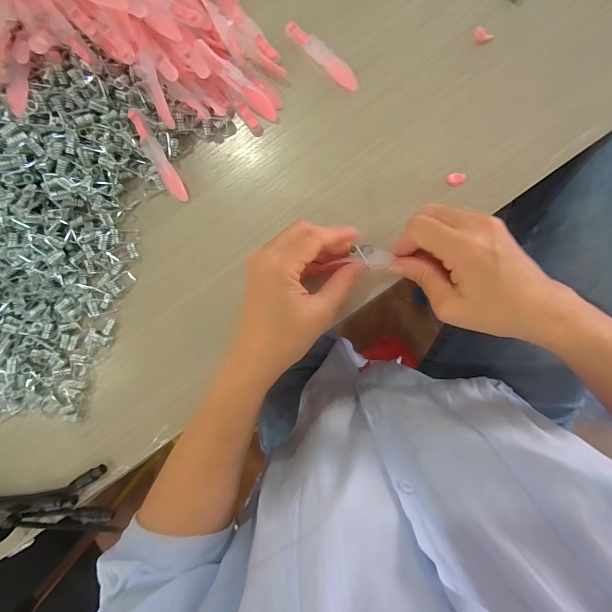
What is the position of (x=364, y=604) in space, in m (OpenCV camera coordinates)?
(0.030, 0.153, 0.175)

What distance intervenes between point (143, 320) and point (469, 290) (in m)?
0.272

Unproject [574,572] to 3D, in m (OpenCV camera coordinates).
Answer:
(0.131, 0.130, 0.167)

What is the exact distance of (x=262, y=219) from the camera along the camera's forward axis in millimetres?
300

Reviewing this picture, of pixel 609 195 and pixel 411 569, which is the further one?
pixel 609 195

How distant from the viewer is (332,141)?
11.71 inches

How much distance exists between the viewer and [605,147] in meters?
0.285

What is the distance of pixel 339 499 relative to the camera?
8.43 inches

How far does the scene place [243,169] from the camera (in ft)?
0.984

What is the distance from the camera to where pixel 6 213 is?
280 millimetres

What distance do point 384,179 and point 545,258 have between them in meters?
0.174

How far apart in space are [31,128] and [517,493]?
0.432 meters

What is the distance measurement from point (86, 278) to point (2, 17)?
20.1cm

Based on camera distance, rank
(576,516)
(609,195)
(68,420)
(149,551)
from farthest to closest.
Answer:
(68,420)
(609,195)
(149,551)
(576,516)

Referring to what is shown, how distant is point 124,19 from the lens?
10.35 inches

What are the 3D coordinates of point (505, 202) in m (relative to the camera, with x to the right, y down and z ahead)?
(0.165, -0.086, 0.282)

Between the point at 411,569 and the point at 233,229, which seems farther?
the point at 233,229

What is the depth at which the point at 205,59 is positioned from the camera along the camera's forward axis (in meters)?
0.272

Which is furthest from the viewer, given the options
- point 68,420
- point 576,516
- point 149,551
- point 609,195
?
point 68,420

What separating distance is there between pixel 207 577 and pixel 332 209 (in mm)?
299

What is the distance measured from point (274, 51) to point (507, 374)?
1.258 ft

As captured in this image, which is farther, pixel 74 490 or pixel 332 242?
pixel 74 490

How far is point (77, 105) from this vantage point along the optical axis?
28.4 cm
